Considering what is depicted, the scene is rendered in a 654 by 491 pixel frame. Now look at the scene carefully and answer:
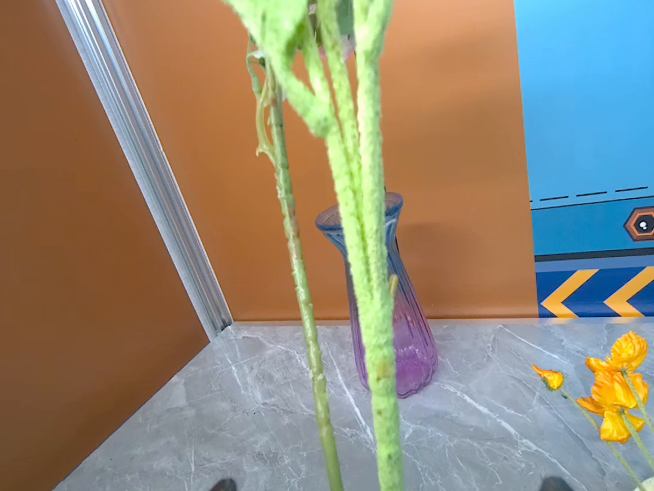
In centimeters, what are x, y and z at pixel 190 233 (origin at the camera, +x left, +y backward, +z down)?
(24.7, -81.0, -1.9)

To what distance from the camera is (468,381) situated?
46.8cm

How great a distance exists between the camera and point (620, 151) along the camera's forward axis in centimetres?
44.1

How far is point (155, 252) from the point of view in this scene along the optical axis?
2.577 ft

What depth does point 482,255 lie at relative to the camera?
1.872 feet

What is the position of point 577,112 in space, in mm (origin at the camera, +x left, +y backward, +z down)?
(-300, -448, -149)

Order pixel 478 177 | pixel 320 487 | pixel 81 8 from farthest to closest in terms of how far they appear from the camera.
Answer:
1. pixel 81 8
2. pixel 478 177
3. pixel 320 487

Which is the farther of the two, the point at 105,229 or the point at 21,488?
the point at 105,229

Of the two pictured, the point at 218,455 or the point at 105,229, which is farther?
the point at 105,229

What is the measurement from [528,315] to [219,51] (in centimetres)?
59.1

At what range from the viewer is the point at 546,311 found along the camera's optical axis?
555 mm

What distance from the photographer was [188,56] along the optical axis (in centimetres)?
67.1

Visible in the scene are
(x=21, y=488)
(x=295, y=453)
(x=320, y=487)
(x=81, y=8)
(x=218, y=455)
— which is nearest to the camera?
(x=320, y=487)

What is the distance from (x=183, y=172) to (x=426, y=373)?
0.54 metres

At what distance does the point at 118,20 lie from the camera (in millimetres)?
704

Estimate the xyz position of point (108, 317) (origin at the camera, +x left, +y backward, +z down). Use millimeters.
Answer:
(343, -707, 111)

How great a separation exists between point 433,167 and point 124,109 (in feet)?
1.69

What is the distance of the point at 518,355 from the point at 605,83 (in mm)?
319

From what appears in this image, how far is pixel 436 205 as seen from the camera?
1.885 feet

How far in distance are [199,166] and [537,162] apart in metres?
0.55

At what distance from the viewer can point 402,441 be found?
0.42 metres

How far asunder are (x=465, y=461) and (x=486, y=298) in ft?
0.90

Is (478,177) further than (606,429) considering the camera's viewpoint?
Yes
